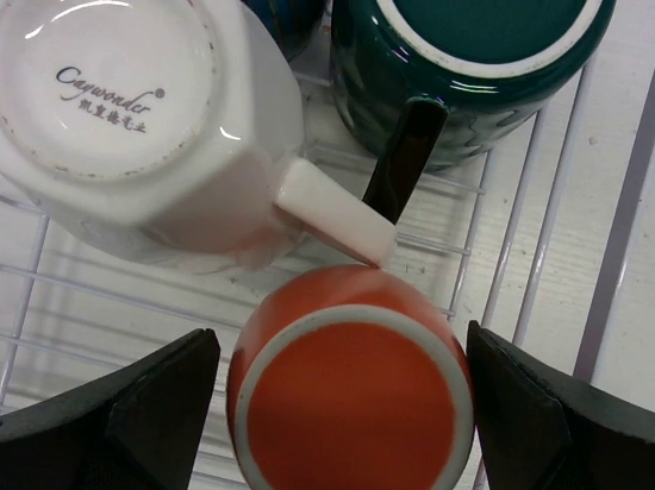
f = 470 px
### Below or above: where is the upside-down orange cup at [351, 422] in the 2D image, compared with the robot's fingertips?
Below

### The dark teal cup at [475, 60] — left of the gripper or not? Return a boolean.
False

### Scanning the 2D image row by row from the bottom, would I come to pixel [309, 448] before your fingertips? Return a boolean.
True

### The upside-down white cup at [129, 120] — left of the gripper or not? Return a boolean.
True

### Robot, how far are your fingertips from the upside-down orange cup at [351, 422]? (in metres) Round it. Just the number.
0.04

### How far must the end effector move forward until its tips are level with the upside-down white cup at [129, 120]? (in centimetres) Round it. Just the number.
1

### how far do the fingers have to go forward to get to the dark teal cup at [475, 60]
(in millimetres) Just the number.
51

